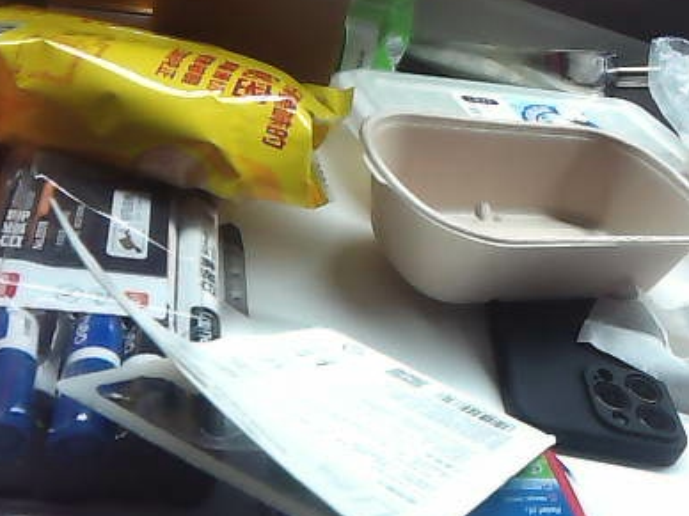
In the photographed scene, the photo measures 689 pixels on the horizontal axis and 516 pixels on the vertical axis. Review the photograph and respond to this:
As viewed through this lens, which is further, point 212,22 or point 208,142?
point 212,22

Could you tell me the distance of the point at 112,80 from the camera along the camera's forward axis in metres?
0.328

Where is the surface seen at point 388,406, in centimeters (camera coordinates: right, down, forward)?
(1.4, 4.9, 26.3)

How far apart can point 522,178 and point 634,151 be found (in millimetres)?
65

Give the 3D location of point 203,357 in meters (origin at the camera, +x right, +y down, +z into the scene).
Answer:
(-0.043, 0.030, 0.249)

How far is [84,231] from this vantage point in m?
0.302

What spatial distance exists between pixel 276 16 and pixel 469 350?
188mm

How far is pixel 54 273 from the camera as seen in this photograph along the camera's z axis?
280 mm

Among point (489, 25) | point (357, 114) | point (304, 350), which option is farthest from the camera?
point (489, 25)

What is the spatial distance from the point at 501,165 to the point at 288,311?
0.524 feet

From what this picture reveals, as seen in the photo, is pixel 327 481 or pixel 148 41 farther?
pixel 148 41

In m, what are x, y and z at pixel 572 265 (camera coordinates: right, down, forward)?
(0.103, 0.003, 0.357)

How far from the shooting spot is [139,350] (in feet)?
0.859

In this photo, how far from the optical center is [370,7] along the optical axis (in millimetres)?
510

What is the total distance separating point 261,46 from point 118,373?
23.7 cm

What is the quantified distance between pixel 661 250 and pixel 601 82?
0.249 m

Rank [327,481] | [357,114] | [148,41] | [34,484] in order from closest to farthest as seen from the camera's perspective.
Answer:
[327,481] < [34,484] < [148,41] < [357,114]

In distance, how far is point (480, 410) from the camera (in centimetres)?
29.2

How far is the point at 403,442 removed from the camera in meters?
0.235

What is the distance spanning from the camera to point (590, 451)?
0.317 meters

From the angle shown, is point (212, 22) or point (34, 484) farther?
point (212, 22)

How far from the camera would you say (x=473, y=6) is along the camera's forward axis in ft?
2.218

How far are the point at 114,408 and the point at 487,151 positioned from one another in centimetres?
27.7
